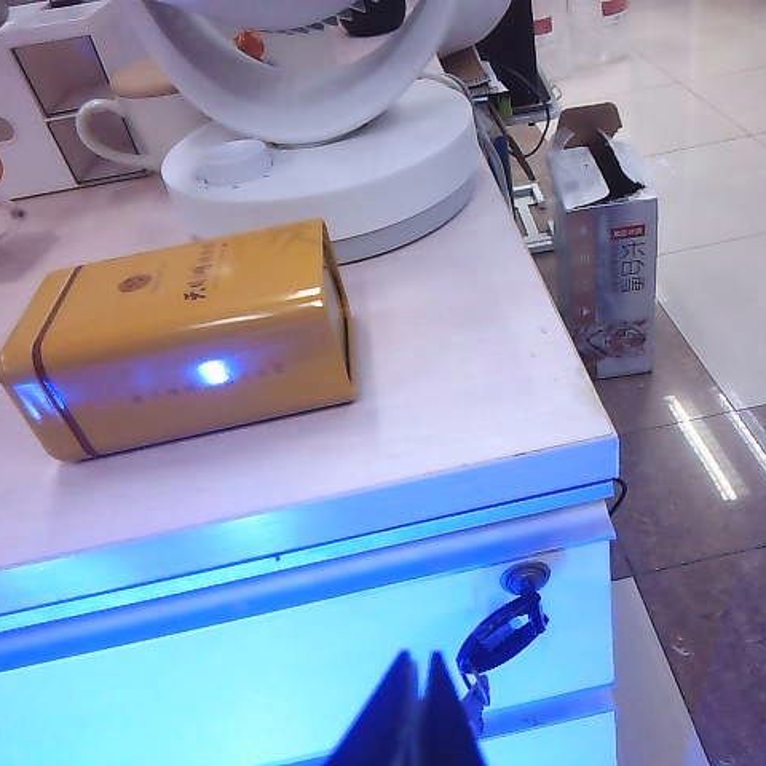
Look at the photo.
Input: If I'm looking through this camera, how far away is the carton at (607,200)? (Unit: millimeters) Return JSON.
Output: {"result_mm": 1267}
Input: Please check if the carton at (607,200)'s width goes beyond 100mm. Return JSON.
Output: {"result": true}
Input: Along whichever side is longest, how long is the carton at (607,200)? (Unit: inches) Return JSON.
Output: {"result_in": 20.7}
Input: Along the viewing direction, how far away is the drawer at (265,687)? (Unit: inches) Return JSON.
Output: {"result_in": 13.8}
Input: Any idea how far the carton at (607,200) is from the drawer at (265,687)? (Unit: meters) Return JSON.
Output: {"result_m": 1.075}
